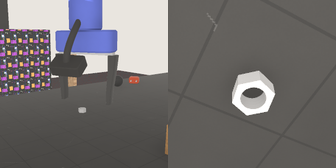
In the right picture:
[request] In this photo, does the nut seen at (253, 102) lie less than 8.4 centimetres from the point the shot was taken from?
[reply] Nope
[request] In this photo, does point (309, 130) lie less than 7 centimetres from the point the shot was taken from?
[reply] Nope
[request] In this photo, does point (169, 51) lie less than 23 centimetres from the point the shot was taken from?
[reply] Yep
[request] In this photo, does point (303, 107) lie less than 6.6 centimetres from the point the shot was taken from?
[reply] Nope
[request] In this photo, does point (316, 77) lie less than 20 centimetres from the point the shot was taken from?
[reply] Yep
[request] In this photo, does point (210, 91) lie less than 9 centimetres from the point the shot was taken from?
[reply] Nope
